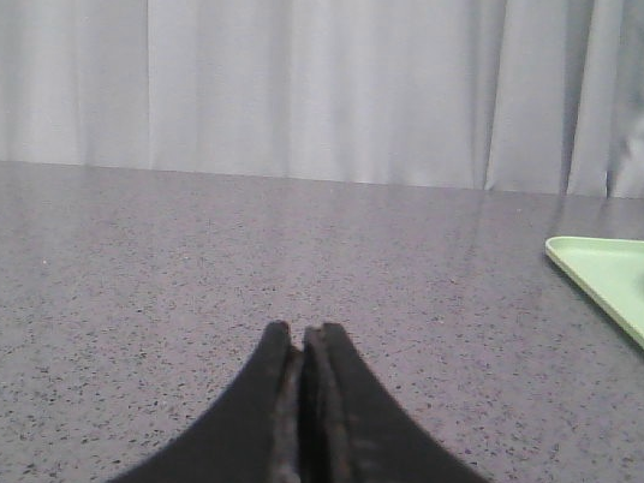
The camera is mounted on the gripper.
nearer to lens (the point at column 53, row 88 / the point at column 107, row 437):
the point at column 107, row 437
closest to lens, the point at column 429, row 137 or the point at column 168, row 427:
the point at column 168, row 427
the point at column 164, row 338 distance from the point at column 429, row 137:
0.51 m
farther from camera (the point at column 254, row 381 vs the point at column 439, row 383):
the point at column 439, row 383
